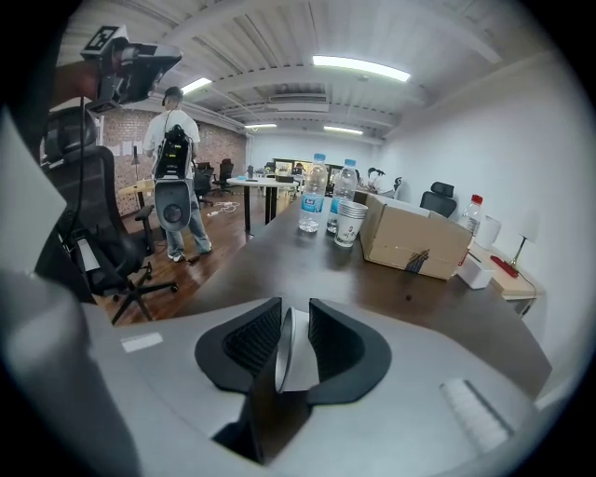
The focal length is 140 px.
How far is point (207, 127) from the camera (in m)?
3.142
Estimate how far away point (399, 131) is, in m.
2.553
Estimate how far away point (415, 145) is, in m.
1.968
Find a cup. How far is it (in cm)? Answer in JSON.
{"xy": [350, 212], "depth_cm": 30.4}
